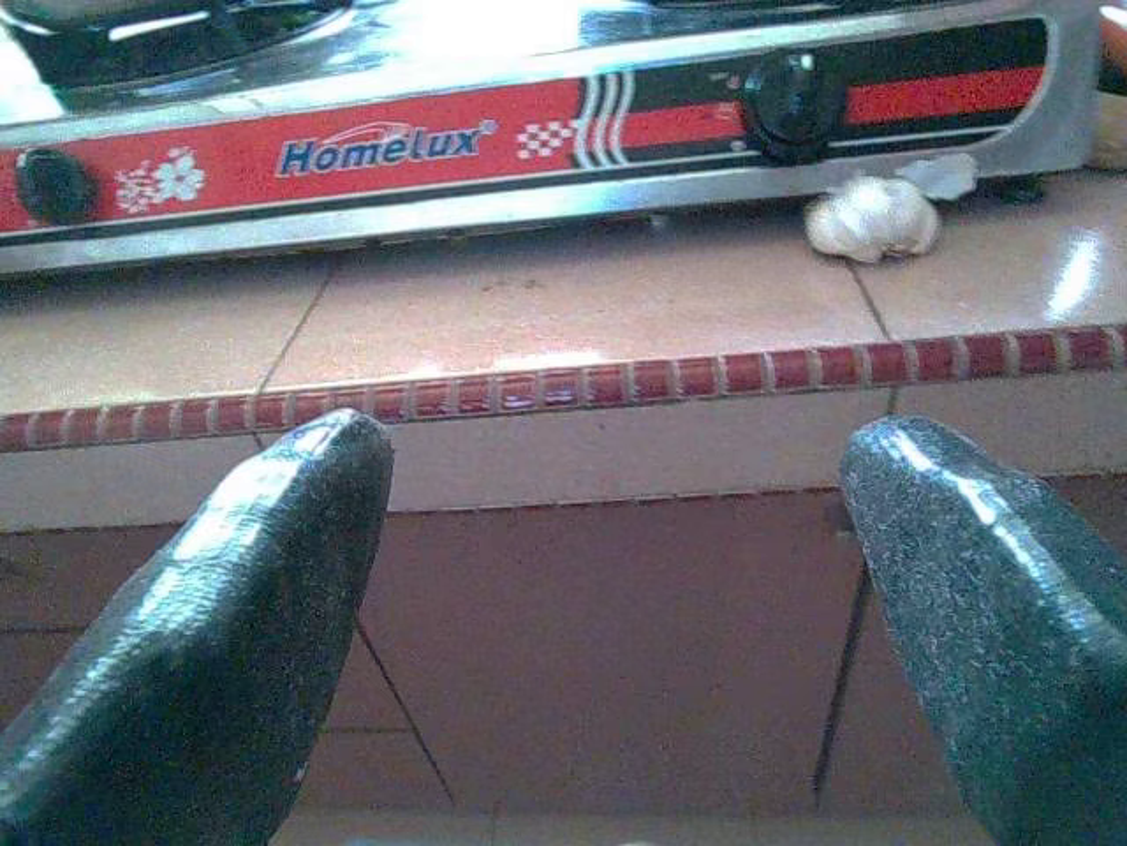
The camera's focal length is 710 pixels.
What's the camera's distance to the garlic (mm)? Close to 316 mm.
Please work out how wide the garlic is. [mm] About 38 mm.
